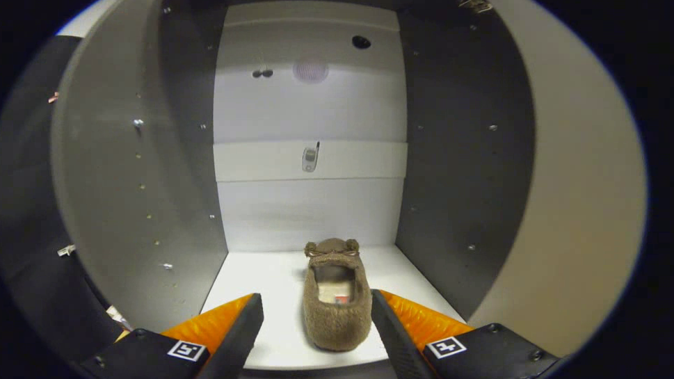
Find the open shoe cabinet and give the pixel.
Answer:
(314, 116)

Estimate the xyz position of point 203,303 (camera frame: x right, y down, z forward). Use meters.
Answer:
(-0.174, 0.171, 0.226)

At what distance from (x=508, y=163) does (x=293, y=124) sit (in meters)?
0.31

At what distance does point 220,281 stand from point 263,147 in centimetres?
25.4

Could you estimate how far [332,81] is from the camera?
347 millimetres

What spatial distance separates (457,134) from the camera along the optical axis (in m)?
0.26

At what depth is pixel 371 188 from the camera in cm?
40.5

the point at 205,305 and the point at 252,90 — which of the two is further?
the point at 252,90

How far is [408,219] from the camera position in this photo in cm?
39.9

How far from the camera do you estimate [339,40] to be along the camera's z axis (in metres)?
0.33

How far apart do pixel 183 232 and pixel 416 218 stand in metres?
0.35

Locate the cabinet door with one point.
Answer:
(572, 200)

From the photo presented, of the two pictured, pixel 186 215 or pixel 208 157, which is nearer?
pixel 186 215

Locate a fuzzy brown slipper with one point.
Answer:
(337, 300)

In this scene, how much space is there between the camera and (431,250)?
12.56 inches

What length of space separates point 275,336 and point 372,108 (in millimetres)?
408

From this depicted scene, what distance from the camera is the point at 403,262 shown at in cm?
36.7

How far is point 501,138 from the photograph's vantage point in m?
0.18

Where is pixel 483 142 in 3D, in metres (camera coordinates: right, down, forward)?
(0.163, -0.061, 0.212)

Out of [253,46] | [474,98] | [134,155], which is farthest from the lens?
[253,46]
